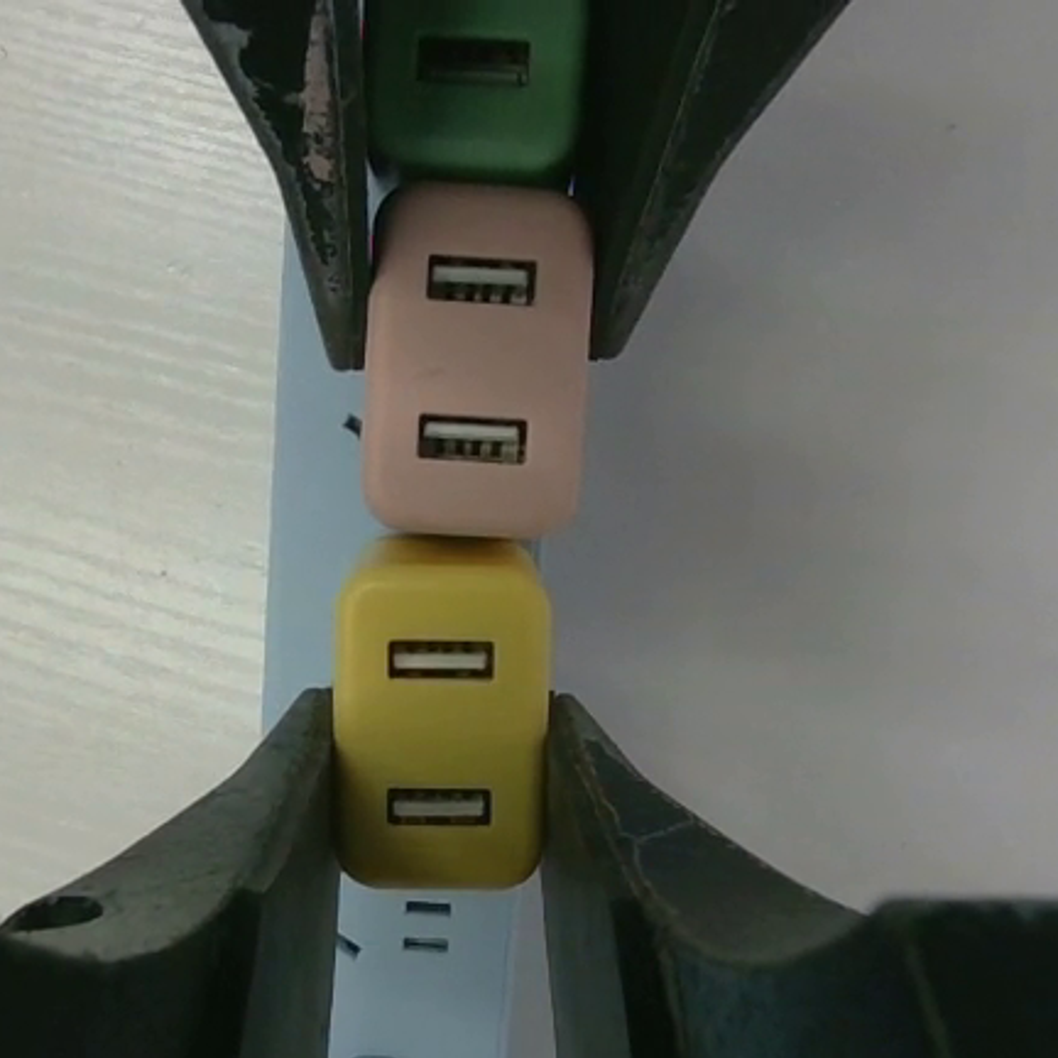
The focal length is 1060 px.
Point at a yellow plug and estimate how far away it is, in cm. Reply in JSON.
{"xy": [439, 611], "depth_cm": 12.2}
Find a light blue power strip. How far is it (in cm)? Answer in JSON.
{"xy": [417, 1017], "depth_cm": 16.9}
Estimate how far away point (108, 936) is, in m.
0.067
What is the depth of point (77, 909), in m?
0.074
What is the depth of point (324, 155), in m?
0.101
